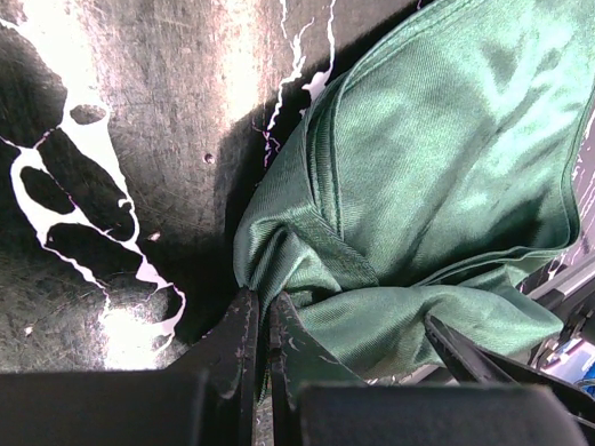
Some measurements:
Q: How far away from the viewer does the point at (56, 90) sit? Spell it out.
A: nine centimetres
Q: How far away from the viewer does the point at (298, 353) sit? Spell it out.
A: nine centimetres
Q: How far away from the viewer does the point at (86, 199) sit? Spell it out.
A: ten centimetres
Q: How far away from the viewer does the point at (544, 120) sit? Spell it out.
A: twenty-three centimetres
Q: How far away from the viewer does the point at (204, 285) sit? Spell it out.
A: fourteen centimetres
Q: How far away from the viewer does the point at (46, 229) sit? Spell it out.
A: ten centimetres
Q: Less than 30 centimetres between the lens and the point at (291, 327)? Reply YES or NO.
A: YES
